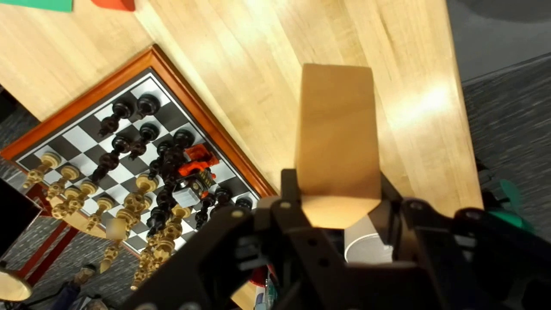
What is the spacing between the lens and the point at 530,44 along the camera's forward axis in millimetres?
1268

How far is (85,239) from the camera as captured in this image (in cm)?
229.9

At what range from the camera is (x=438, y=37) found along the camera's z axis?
38.0 centimetres

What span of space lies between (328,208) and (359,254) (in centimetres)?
38.9

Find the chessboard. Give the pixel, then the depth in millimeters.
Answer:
(206, 117), 462 millimeters

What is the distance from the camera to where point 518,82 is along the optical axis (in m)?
1.394

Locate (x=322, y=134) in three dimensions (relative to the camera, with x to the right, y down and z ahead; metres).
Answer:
(0.023, -0.010, 0.155)

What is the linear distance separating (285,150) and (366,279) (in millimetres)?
416

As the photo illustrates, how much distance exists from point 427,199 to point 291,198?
494mm

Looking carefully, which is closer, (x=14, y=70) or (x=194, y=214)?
(x=14, y=70)

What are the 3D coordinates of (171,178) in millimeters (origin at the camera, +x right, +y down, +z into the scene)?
(-155, 35, 468)

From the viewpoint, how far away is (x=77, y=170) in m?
0.541

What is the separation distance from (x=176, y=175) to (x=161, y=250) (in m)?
0.132

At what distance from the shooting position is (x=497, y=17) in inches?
47.17

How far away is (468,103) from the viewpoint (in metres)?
1.482

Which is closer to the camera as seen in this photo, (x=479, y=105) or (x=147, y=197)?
(x=147, y=197)

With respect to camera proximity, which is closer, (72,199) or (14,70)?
(14,70)

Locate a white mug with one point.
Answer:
(367,245)

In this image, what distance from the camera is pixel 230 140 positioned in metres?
0.490
